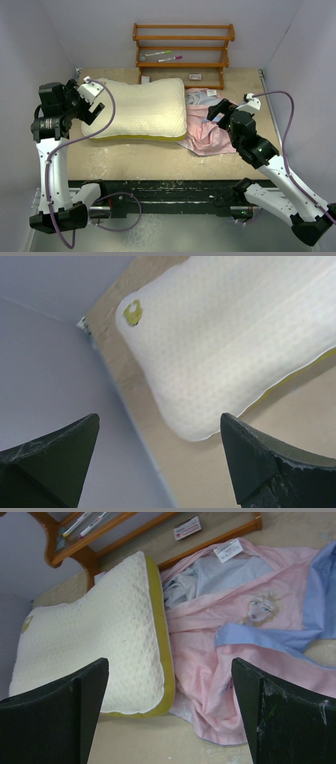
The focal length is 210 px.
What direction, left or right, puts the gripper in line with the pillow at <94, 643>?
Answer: left
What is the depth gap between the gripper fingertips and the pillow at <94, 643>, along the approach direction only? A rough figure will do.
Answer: about 20 cm
